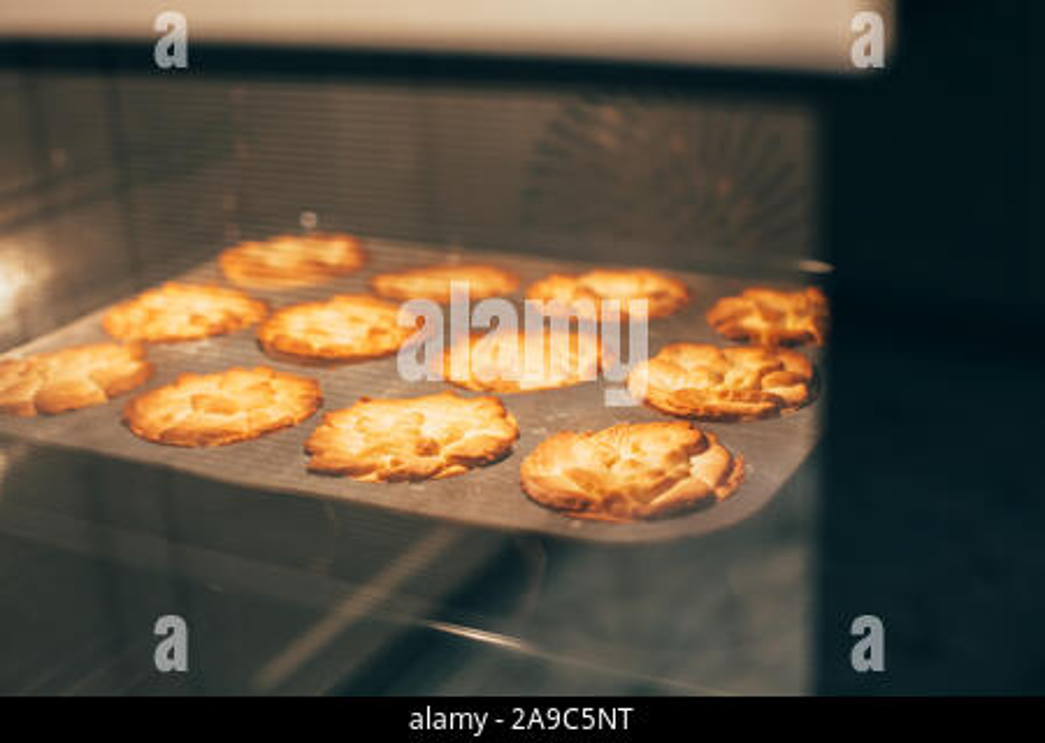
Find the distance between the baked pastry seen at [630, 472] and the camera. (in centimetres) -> 60.2
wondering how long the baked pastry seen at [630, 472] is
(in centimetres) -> 7.4
